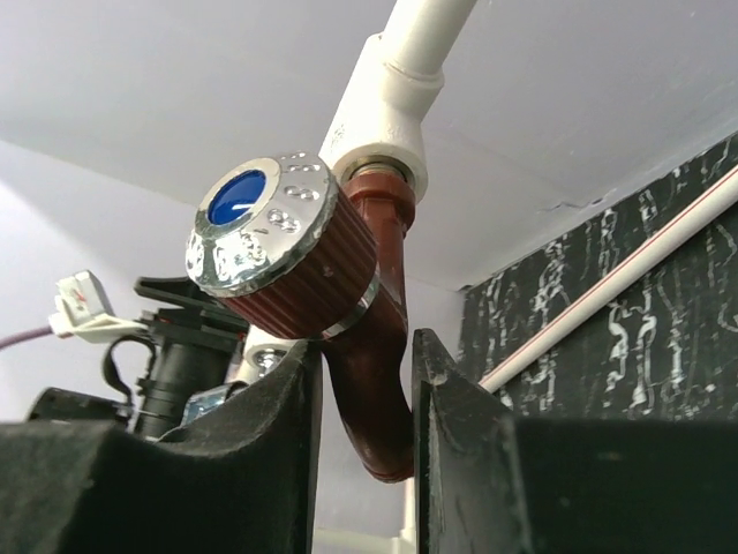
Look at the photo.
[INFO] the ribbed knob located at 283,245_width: 37 mm.
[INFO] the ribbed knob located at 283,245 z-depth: 107 mm.
